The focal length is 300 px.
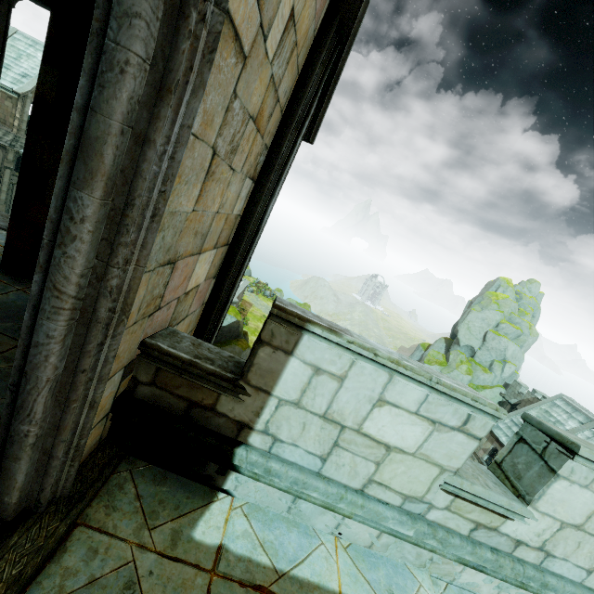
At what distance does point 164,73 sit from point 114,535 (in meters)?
3.06

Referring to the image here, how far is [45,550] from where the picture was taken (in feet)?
6.33

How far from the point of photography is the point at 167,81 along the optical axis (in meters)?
1.35

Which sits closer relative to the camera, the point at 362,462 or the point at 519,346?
the point at 362,462

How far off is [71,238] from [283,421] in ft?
6.91

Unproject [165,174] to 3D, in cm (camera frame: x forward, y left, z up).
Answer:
(160, 71, 66)

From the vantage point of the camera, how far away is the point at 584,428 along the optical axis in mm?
24562

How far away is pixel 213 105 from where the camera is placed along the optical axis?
6.17 feet

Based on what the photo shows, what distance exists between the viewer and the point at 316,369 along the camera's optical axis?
8.34 feet

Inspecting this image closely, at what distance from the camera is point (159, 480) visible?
2.76 metres

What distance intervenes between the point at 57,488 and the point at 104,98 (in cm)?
256

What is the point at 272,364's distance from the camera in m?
2.53

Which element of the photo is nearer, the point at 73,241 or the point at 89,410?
the point at 73,241

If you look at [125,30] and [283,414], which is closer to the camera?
[125,30]

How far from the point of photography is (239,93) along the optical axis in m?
2.19

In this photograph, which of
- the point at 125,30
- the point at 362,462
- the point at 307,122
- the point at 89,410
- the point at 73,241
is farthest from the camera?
the point at 307,122

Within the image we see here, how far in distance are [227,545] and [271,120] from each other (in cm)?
421

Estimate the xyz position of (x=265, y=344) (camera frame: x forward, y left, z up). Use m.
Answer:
(2.50, 0.26, -0.40)

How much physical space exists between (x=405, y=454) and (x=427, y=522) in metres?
0.80

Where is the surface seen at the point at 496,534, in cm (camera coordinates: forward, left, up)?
(294, -197, -235)

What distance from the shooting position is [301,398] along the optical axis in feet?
8.53

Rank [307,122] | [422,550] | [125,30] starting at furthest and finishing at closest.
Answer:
[307,122] > [422,550] > [125,30]

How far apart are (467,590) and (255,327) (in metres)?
39.0
